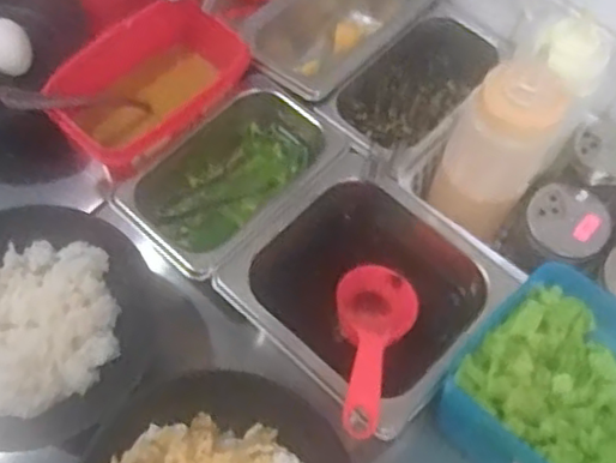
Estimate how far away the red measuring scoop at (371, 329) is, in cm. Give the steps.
Edges: (358, 264), (368, 438)
Real size ~ 12.7 cm
Size in pixels = sqrt((368 - 358)**2 + (438 - 264)**2) = 174 px
Focal length ~ 790 px
Distance = focal length * real size / size in pixels = 790 * 12.7 / 174 = 57.7 cm
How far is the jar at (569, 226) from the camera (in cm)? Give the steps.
Edges: (516, 227), (612, 227)
Real size ~ 7.5 cm
Size in pixels = 612 - 516 = 96 px
Distance = focal length * real size / size in pixels = 790 * 7.5 / 96 = 61.7 cm
